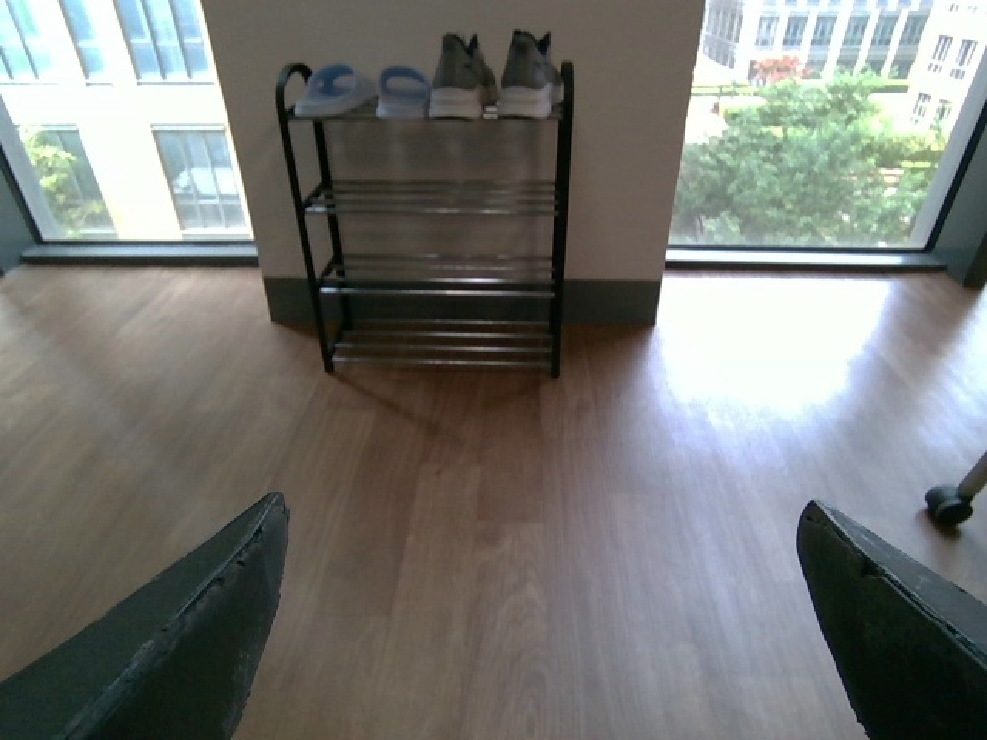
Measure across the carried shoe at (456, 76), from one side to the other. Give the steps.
Actual span ~ 10.1 cm
Edges: (436, 75), (494, 78)
Span in the image = sqrt((494 - 436)**2 + (78 - 75)**2) = 58 px
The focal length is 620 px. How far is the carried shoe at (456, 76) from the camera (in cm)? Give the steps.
Distance = focal length * actual span / span in the image = 620 * 10.1 / 58 = 108.0 cm
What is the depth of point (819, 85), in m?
1.468
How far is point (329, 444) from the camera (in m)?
1.079
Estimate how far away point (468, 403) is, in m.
1.180
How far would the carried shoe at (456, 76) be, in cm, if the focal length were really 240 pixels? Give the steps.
Distance = focal length * actual span / span in the image = 240 * 10.1 / 58 = 41.8 cm
